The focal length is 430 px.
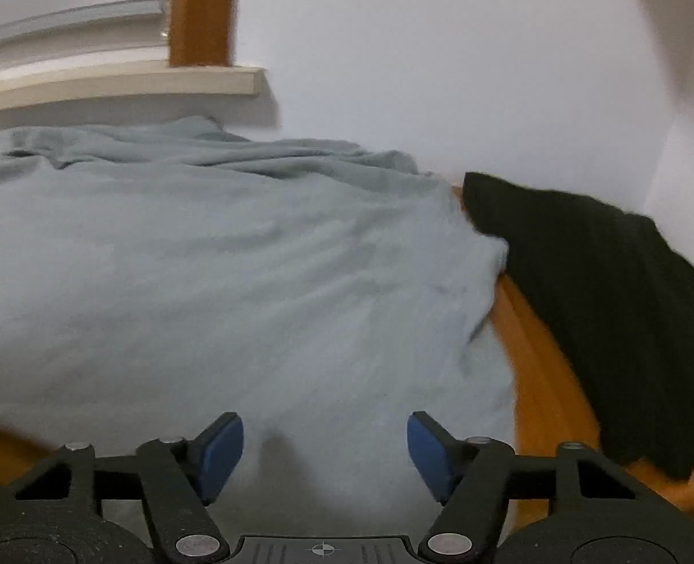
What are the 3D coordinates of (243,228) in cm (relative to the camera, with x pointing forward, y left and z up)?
(33.9, 8.4, 4.4)

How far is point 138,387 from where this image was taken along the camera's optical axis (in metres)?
0.202

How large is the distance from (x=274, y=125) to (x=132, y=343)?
346 mm

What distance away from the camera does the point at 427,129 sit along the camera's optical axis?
1.630 feet

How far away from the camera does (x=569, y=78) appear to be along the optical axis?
1.465 feet

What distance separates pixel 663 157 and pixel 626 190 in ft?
0.281

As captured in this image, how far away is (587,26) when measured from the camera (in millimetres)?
400

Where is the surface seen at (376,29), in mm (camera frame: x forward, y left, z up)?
(422, -36, 286)

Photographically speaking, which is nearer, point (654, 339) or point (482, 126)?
point (654, 339)

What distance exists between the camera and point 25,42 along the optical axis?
1.326ft

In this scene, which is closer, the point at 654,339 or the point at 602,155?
the point at 654,339

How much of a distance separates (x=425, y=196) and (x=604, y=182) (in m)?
0.297

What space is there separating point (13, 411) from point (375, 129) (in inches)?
18.22

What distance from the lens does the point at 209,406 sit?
8.20 inches

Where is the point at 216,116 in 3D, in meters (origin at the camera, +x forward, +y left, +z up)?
(0.466, 0.152, 0.201)

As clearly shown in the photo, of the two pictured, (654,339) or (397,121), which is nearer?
(654,339)

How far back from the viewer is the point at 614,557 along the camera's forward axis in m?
0.044

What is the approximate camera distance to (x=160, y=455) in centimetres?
8.2

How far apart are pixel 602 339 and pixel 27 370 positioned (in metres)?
0.406

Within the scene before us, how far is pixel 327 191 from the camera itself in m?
0.418

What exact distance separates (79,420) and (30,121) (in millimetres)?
487
